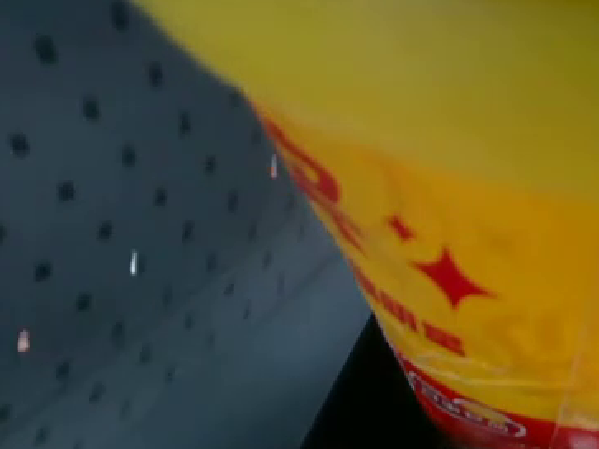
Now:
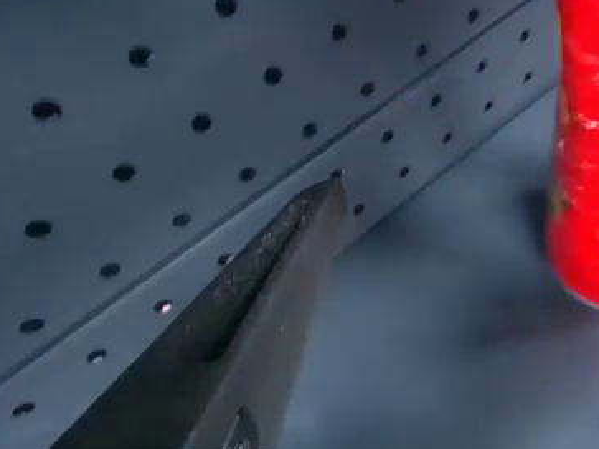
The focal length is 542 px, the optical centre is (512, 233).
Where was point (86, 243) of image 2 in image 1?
[108, 310]
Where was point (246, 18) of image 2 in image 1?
[220, 169]
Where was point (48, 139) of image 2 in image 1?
[102, 247]
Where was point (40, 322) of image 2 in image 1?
[69, 366]
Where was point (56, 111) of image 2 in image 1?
[110, 231]
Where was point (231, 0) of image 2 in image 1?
[213, 160]
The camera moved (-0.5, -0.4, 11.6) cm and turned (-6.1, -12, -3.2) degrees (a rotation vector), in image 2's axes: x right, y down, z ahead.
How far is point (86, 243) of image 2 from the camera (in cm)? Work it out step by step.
Same point in image 1: (108, 310)
Lens distortion: too large to triangulate
Estimated depth ≈ 14.9 cm
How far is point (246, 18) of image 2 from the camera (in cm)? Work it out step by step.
Same point in image 1: (220, 169)
Lens distortion: small
Without the rotation = (220, 169) rotated by (6.1, 12, 3.2) degrees = (355, 105)
Shift in x = 355 − 246 = 109 px
Pixels from centre = 355 − 512 = -157 px
Depth = (focal length × move right − pixels from centre × move ahead) ÷ shift = (542 × (-0.5) − (-157) × 11.6) ÷ 109 = (-271 − (-1821.2)) ÷ 109 = 1550.2 ÷ 109 = 14.2 cm
